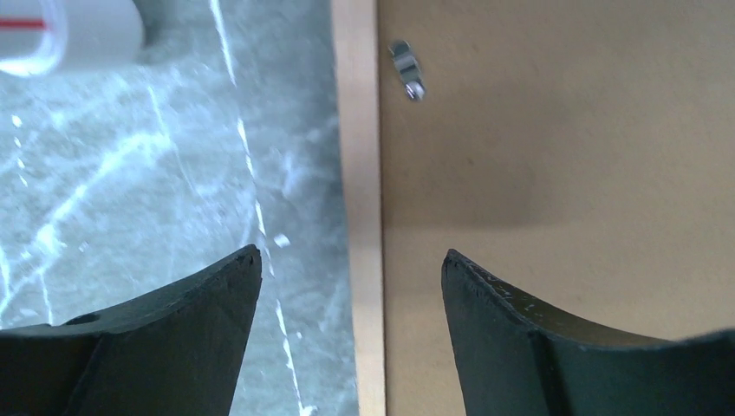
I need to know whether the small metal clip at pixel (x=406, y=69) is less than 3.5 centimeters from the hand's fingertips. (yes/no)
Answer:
no
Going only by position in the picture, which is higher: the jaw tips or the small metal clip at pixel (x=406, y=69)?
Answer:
the small metal clip at pixel (x=406, y=69)
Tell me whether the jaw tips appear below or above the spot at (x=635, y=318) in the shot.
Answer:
above
